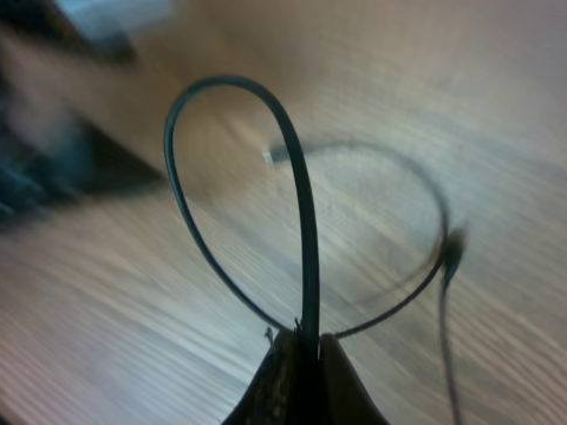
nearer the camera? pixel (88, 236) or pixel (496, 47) Pixel (496, 47), I think.
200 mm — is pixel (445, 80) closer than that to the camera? no
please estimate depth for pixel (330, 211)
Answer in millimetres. 320 mm.
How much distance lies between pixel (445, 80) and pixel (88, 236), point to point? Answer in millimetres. They're about 347 mm apart.
